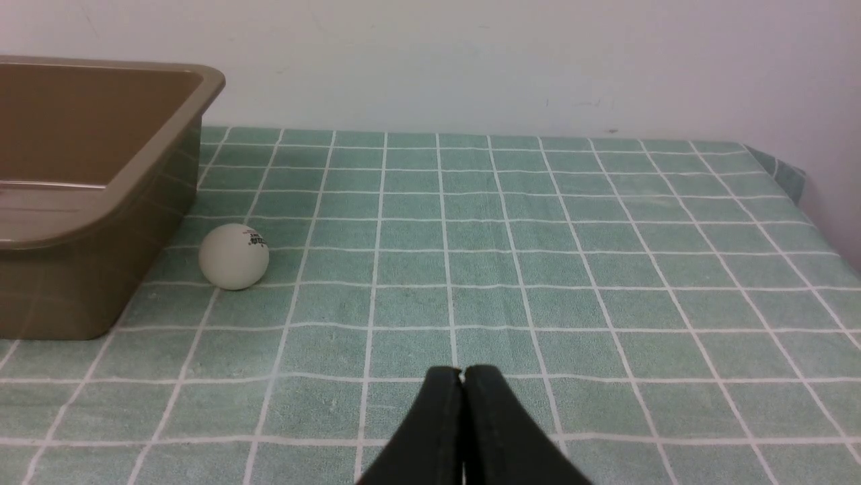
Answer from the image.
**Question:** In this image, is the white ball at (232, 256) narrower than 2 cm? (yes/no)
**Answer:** no

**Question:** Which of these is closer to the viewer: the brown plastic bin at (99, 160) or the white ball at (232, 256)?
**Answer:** I'd say the white ball.

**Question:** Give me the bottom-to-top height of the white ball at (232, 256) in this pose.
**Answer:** I'd say 3.6 cm.

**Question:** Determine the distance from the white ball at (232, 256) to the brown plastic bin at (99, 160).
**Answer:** About 18.9 cm, straight-line.

